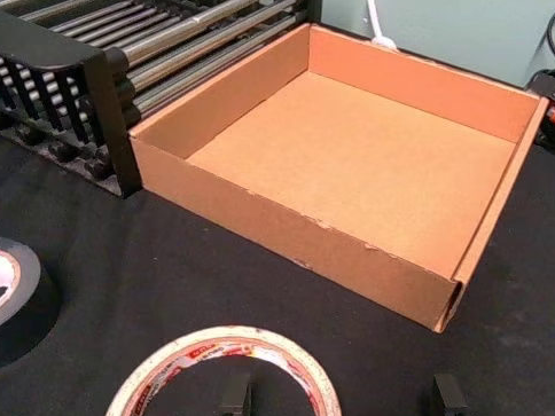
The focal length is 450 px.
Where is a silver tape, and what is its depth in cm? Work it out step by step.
Pixel: (25, 316)
Endpoints: (8, 238), (8, 363)
Apparent size = 363 − 238 = 125 px
Physical size ≈ 5.8 cm
Distance = focal length × physical size / apparent size = 450 × 5.8 / 125 = 20.9 cm
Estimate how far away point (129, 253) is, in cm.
24.3
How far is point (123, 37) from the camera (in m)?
0.393
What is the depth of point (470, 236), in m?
0.269
